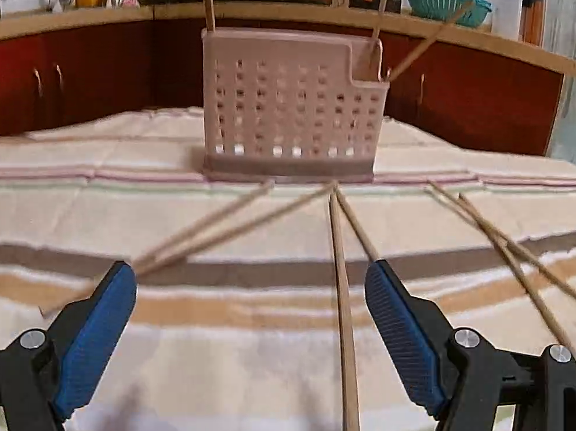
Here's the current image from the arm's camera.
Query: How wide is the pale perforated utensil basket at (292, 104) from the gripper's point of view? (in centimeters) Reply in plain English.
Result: From the image, the width of the pale perforated utensil basket at (292, 104) is estimated at 18 centimetres.
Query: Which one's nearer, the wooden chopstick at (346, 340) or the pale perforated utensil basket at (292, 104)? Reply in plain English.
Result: Between the wooden chopstick at (346, 340) and the pale perforated utensil basket at (292, 104), the one closer to the camera is the wooden chopstick.
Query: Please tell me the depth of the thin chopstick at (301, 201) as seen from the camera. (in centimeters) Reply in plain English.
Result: From where the picture was taken, the thin chopstick at (301, 201) is about 33 centimetres away.
